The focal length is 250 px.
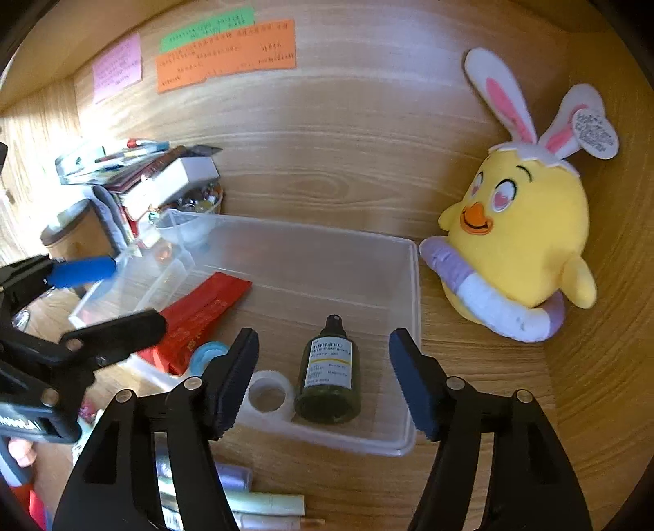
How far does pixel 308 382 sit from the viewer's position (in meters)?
0.136

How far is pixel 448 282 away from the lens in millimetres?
177

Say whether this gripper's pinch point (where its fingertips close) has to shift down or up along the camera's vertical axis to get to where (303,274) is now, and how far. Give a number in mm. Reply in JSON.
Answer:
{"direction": "up", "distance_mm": 33}

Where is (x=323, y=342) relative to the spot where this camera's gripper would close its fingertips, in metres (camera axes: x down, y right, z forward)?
(0.011, -0.001, 0.035)

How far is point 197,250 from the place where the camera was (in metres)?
0.263

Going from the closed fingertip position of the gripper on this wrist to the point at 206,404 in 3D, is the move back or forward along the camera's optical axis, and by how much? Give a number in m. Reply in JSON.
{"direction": "back", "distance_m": 0.063}

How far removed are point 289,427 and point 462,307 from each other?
0.587 feet

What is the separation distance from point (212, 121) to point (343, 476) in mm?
389

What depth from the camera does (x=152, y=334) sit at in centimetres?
9.1

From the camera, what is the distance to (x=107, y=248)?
0.242 metres

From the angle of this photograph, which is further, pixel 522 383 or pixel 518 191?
pixel 522 383

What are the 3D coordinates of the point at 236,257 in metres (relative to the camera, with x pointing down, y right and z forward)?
(-0.014, -0.090, 0.253)

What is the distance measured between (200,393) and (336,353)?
0.101 m

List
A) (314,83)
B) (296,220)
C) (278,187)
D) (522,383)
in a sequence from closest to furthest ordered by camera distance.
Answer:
(522,383)
(314,83)
(278,187)
(296,220)

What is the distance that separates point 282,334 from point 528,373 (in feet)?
0.811

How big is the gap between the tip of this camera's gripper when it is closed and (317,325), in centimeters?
9.6

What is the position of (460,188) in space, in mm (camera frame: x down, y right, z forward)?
(-100, 165, 259)

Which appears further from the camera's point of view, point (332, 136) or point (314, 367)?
point (332, 136)

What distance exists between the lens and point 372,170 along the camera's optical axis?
275mm

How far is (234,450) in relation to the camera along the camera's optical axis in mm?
140

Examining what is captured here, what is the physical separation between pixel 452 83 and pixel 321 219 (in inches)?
9.38

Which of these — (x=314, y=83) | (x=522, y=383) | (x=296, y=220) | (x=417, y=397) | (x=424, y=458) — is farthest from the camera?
(x=296, y=220)

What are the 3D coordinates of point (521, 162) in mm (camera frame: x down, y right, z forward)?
(-85, 156, 138)

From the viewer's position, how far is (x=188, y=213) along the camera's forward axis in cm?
22.8

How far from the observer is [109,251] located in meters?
0.247

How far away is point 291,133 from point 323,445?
30.7cm

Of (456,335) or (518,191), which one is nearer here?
(518,191)
